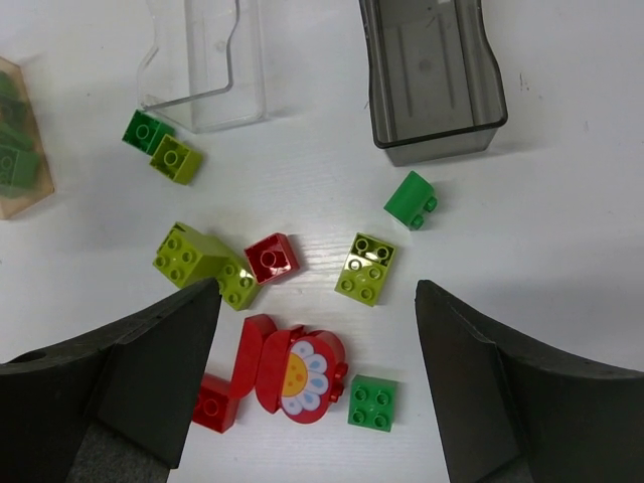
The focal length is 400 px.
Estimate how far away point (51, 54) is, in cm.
41.1
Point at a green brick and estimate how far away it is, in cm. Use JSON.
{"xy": [369, 259], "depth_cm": 29.2}
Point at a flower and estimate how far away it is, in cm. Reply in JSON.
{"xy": [305, 379], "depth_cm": 28.4}
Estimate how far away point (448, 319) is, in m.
0.11
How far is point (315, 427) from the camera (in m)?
0.31
